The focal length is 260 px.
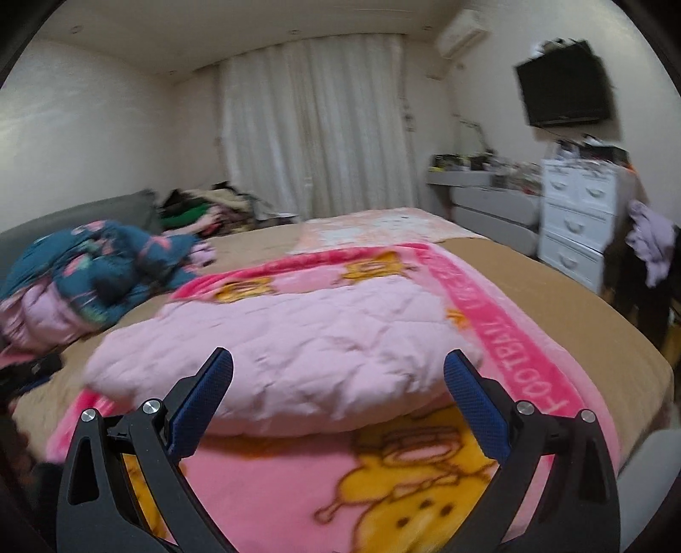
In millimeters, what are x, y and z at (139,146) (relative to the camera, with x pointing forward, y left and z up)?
(1820, 2039, 1365)

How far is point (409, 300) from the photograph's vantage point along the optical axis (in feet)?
1.140

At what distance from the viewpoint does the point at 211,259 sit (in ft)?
4.017

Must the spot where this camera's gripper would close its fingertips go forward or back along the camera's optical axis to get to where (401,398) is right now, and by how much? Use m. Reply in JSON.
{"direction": "forward", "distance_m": 0.106}

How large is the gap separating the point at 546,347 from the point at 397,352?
0.918 ft

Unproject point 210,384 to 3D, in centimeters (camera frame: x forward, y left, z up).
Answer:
(9.2, 5.3, -4.3)

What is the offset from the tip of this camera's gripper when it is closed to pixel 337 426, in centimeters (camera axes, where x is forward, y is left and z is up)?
(12.0, 0.3, -12.1)

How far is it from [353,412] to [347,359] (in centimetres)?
5.9

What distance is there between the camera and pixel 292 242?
1.310 metres

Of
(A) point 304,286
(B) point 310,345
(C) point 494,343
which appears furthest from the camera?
(A) point 304,286

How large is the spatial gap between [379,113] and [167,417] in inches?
123.95

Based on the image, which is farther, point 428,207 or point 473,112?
point 428,207

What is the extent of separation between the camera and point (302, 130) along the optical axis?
2526mm

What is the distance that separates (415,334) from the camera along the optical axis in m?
0.273

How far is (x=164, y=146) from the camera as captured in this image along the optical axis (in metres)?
2.264

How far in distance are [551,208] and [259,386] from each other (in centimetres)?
161.0

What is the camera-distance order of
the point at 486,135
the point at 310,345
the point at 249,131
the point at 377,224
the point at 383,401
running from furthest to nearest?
the point at 249,131 > the point at 486,135 > the point at 377,224 > the point at 310,345 > the point at 383,401

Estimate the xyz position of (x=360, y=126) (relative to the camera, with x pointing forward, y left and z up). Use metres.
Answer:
(2.564, -0.246, 1.713)

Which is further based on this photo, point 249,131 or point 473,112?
point 249,131

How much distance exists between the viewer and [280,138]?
2.569 m

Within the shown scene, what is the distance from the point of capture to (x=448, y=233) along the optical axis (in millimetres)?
1015

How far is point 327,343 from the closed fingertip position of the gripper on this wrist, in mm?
175

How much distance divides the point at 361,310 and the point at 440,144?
3.112 metres

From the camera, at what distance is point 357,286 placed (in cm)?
44.9

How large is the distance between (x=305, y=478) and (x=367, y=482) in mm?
66

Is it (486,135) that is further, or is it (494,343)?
(486,135)

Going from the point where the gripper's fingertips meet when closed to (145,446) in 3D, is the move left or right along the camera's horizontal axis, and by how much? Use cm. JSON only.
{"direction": "left", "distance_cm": 5.7}
